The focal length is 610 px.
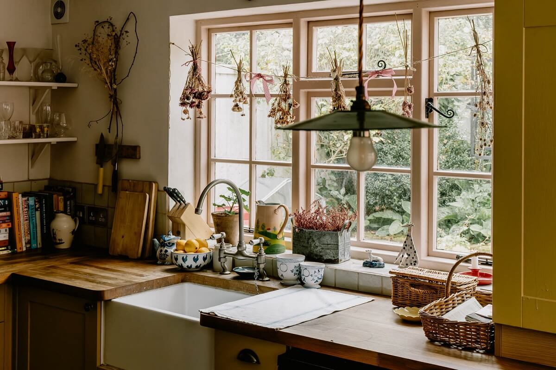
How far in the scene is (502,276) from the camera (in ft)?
6.41

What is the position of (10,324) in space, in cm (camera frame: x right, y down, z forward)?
(-140, 73, 317)

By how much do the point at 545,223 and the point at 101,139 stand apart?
8.58 feet

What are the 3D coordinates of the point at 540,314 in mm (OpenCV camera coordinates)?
(814, 403, 1883)

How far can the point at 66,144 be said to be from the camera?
3879mm

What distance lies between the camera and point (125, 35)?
11.6ft

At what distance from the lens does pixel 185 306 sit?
10.2 ft

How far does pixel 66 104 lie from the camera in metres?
3.86

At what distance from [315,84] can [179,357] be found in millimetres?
1473

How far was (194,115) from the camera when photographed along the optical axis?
3.55 m

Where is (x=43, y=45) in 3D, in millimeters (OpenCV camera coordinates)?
(-1494, -889, 3863)

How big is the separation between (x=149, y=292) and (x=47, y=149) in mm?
1553

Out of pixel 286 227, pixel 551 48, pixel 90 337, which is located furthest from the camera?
pixel 286 227

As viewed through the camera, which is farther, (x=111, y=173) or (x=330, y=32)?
(x=111, y=173)

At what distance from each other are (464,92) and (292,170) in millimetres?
969

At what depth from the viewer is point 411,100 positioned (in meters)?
2.76

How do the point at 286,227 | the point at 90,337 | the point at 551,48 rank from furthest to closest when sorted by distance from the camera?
the point at 286,227 > the point at 90,337 > the point at 551,48

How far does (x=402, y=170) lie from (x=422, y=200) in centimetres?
17

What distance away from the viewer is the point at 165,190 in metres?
3.27

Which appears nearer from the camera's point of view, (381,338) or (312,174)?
(381,338)

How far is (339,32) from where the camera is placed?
305 cm

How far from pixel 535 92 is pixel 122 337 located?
2003 millimetres

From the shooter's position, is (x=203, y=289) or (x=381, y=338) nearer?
(x=381, y=338)
